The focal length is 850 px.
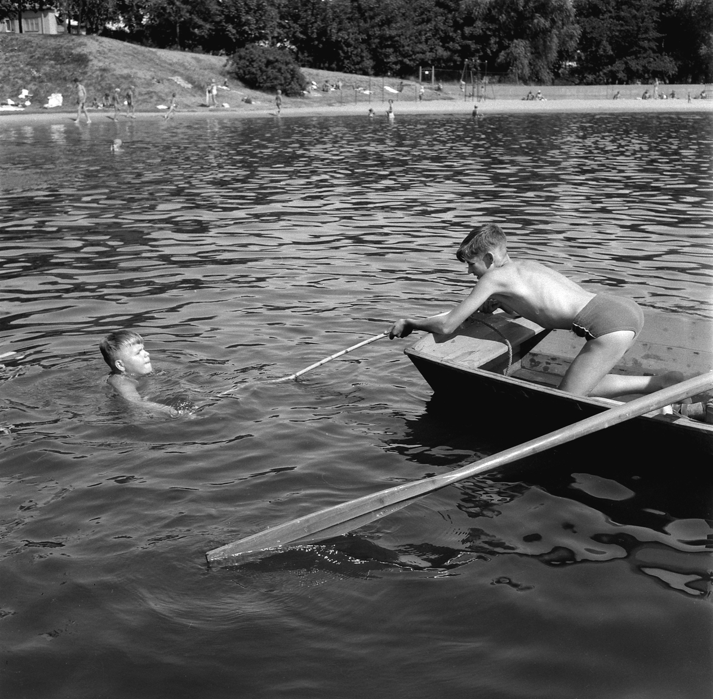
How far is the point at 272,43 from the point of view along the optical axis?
67000 mm

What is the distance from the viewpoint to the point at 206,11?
220ft

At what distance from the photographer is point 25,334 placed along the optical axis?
9789 millimetres

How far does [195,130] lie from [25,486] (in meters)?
35.9

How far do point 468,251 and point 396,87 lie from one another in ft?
209

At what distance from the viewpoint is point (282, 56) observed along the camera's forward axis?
60.6 metres

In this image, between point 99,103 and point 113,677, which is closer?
point 113,677

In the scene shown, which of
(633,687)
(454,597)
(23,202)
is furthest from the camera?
(23,202)

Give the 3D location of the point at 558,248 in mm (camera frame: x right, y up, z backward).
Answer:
(3349, 1672, -14031)

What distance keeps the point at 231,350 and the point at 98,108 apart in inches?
1810

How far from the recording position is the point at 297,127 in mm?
43062

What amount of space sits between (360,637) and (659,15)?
252 ft

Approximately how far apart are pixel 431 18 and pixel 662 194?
189ft

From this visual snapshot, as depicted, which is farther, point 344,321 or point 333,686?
point 344,321

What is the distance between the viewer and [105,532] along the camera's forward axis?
5.62 meters

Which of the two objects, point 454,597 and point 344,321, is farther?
point 344,321

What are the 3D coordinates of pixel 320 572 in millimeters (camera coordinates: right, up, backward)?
(-220, -1362, -5184)

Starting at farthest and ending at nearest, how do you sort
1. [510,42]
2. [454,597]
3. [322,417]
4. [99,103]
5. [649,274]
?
[510,42]
[99,103]
[649,274]
[322,417]
[454,597]

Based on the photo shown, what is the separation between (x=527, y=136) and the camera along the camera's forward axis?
36719 mm

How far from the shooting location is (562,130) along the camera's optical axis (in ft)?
130

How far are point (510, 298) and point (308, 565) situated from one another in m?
2.93

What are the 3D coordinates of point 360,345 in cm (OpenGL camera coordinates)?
(4, 4, -804)

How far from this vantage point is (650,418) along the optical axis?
19.4ft
